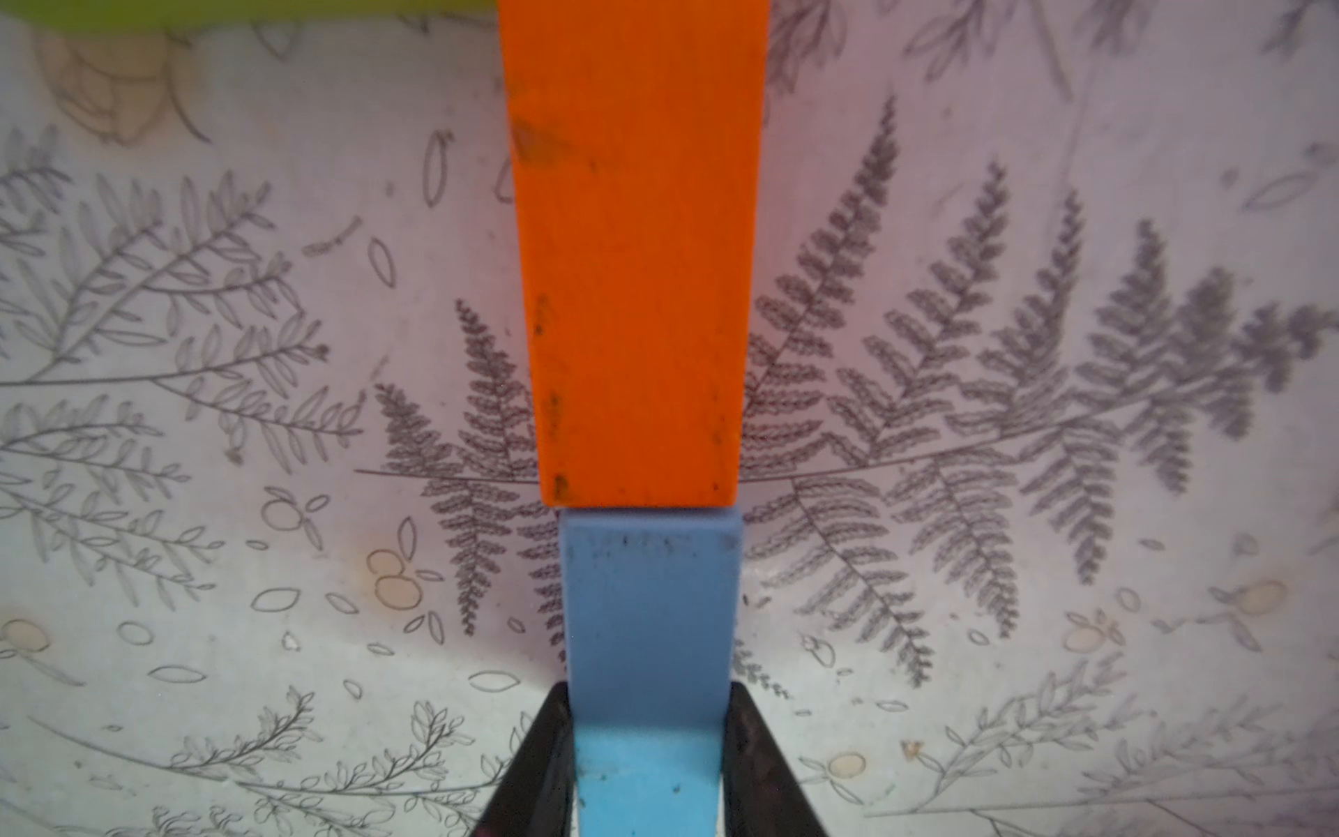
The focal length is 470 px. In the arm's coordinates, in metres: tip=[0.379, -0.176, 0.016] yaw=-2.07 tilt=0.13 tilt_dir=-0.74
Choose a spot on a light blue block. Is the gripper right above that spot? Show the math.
Light blue block: pixel (648, 617)
Spot straight below the gripper: (652, 699)
Gap right in the image ≈ -0.001 m
Gap up in the image ≈ 0.029 m
Image right, in the arm's axes = (cos(yaw), sin(yaw)) = (cos(-2.07), sin(-2.07)) = (-0.479, -0.878)
Image up, in the arm's axes = (-sin(yaw), cos(yaw)) = (0.878, -0.479)
Move = gap right × image right + gap up × image up = -0.001 × (-0.479, -0.878) + 0.029 × (0.878, -0.479) = (0.026, -0.013) m
Goal = tip + move = (0.379, -0.176) + (0.026, -0.013) = (0.405, -0.189) m
Length of the move = √(0.026² + (-0.013)²) = 0.029 m
Lined up (within 0.02 m)? 0.029 ≥ 0.02, so no
